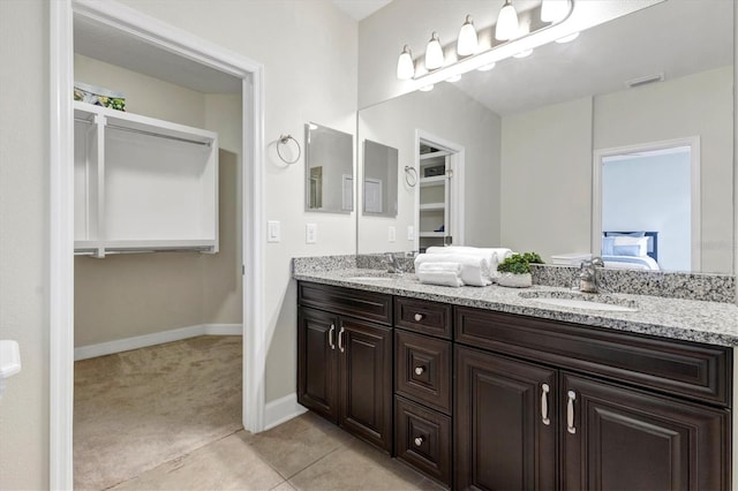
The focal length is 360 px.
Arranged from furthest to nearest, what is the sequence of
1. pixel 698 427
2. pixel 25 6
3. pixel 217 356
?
pixel 217 356
pixel 25 6
pixel 698 427

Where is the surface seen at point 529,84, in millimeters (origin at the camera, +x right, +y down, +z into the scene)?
(840, -840, 1885)

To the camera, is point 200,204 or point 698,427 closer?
point 698,427

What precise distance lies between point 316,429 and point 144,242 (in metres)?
2.36

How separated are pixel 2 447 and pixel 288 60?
89.2 inches

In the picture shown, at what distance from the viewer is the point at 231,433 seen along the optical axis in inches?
80.9

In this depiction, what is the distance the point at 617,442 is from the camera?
1074 millimetres

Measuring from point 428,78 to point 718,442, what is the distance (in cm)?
213

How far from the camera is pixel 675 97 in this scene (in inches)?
58.7

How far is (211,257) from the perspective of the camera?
4.09 meters

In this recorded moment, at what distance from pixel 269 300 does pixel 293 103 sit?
1228 mm

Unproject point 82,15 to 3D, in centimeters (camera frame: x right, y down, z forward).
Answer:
(-122, -98, 153)

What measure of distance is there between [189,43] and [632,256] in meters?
2.32

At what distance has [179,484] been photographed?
1.63 meters

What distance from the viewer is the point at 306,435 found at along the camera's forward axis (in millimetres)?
2047

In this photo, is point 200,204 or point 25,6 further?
point 200,204

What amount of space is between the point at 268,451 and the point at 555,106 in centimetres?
230

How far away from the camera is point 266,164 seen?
2.12 metres

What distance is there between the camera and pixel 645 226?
1559 millimetres

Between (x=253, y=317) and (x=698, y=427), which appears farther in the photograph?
(x=253, y=317)

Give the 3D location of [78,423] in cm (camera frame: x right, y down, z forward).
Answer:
(-171, 105, 213)

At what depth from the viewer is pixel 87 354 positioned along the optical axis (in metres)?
3.27

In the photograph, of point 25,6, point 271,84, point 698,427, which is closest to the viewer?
point 698,427
